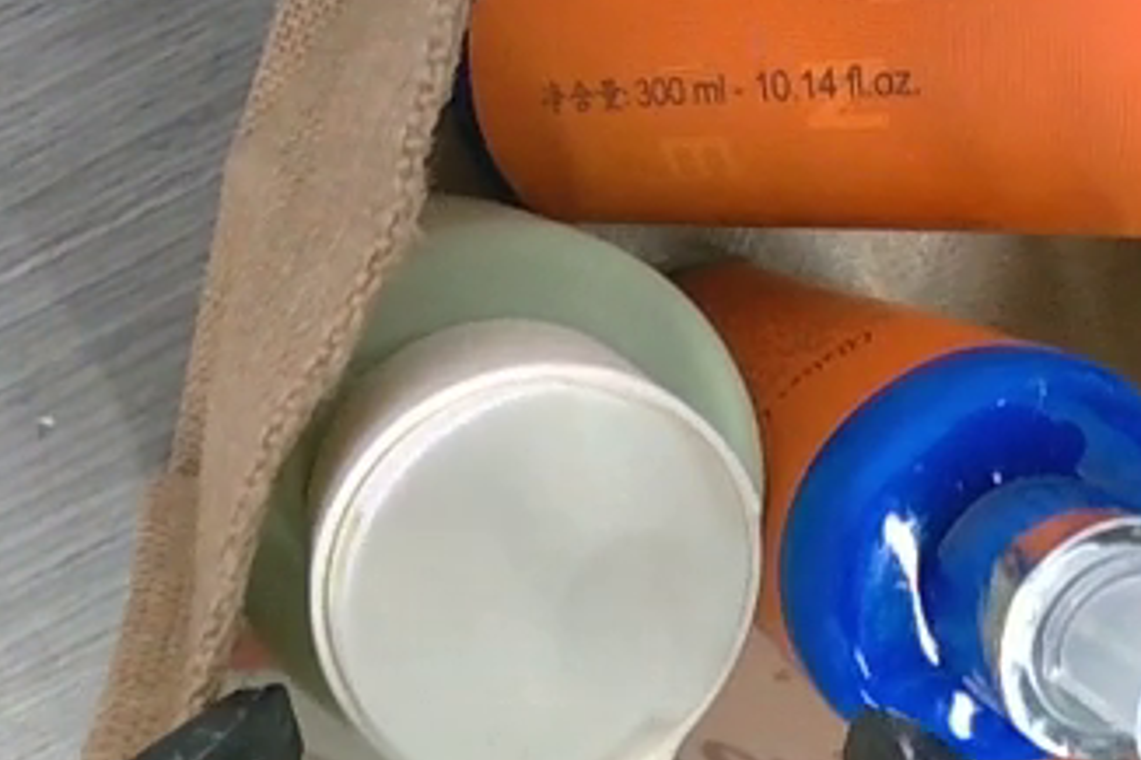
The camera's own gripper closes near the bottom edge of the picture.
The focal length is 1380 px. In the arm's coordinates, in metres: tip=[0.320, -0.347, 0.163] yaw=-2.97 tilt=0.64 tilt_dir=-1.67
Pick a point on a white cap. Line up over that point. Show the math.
White cap: pixel (533, 527)
Spot straight below the gripper: (564, 726)
Error right in the picture ~ -0.005 m
Error up in the picture ~ 0.025 m
Picture right, in the arm's axes = (cos(yaw), sin(yaw)) = (cos(-2.97), sin(-2.97)) = (-0.985, -0.171)
Picture up, in the arm's axes = (-sin(yaw), cos(yaw)) = (0.171, -0.985)
Move = error right * picture right + error up * picture up = -0.005 * (-0.985, -0.171) + 0.025 * (0.171, -0.985) = (0.009, -0.024) m
Target = tip + move = (0.320, -0.347) + (0.009, -0.024) = (0.329, -0.371) m
Distance to move = sqrt(0.009**2 + (-0.024)**2) = 0.026 m
Already lined up (within 0.02 m)? 0.026 >= 0.02, so no
